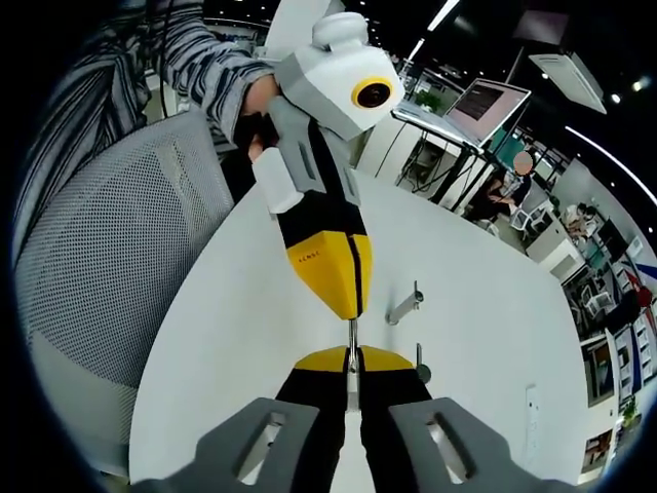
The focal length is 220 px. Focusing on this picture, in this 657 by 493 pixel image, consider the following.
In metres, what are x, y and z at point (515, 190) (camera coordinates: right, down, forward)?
(1.785, -0.618, 1.628)

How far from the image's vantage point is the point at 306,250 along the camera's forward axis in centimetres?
10.2

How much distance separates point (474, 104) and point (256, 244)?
2.397ft

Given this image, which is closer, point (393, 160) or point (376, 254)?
point (376, 254)

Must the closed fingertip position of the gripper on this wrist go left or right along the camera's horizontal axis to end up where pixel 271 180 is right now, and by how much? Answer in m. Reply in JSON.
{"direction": "left", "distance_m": 0.037}

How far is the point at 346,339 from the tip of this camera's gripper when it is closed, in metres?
0.106

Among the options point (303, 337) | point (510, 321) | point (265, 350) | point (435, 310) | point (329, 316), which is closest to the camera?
point (265, 350)

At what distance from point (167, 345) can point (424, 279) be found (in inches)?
13.95

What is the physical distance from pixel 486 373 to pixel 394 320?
18.8 centimetres

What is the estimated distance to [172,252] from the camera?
0.208m

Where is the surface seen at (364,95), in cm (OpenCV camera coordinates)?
(1.5, -9.6, 10.9)

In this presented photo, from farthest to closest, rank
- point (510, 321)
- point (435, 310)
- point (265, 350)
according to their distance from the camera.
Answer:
point (510, 321) > point (435, 310) > point (265, 350)

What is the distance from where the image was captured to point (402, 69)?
2934 millimetres

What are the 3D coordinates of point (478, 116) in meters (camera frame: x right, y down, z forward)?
(0.396, -0.387, 0.442)

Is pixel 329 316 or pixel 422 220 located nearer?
pixel 329 316

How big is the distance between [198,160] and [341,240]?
0.250 meters

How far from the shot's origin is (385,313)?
26.1 cm

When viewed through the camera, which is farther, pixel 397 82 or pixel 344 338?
pixel 344 338

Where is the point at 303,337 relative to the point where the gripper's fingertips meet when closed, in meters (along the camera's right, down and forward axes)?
(-0.044, 0.029, 0.087)

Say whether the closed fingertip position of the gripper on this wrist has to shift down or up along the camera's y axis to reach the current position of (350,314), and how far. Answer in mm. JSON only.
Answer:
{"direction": "up", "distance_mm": 29}

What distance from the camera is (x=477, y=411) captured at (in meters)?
0.194

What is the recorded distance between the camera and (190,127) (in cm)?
19.5

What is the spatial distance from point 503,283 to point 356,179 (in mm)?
416

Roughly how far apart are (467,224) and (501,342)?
1.062ft

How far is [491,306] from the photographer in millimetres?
334

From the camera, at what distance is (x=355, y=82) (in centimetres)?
9.8

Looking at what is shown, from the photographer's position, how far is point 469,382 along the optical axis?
0.223 meters
